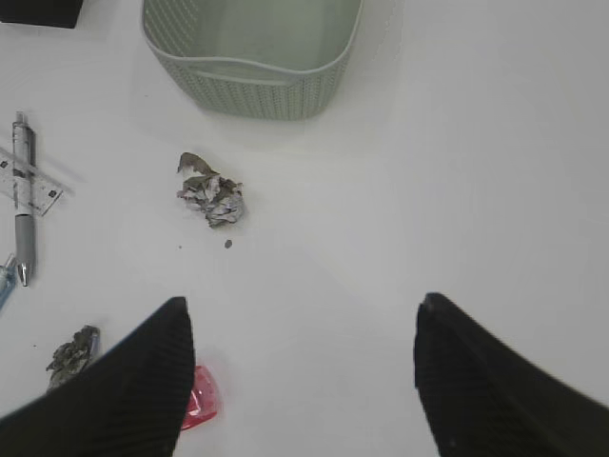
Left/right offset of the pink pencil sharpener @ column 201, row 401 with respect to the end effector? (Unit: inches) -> 2.6 inches left
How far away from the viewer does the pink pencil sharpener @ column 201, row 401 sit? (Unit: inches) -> 12.6 inches
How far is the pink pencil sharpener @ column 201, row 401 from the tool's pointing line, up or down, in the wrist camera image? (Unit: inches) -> 7.0 inches down
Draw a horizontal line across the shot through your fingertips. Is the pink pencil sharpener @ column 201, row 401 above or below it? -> below
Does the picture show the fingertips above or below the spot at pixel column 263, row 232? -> below
